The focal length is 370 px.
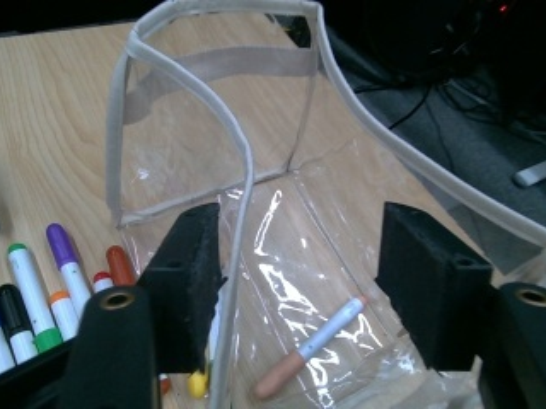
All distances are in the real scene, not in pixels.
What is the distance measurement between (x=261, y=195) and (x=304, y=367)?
0.603ft

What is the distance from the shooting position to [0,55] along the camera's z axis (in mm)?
460

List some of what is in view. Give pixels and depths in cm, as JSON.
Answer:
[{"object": "peach marker", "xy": [309, 350], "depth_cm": 32.6}]

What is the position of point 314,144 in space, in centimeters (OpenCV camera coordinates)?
(5.4, -7.8, 47.9)

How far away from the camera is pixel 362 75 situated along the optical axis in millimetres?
1738

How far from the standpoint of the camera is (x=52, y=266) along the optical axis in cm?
32.6

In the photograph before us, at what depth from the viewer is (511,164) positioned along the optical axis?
158.5cm

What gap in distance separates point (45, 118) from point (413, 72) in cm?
160.7

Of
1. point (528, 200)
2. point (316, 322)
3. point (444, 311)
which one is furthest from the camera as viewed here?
point (528, 200)

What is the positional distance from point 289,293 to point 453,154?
1439mm

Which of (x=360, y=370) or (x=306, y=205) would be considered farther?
(x=306, y=205)

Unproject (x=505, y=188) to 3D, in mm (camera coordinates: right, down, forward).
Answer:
(935, -65, 1491)

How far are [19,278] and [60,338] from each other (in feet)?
0.21

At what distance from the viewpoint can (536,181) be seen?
4.987ft

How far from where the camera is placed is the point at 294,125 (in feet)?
1.61

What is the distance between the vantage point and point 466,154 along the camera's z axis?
5.151 ft

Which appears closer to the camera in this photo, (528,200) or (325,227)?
(325,227)

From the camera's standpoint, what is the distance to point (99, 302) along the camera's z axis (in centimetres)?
6.4
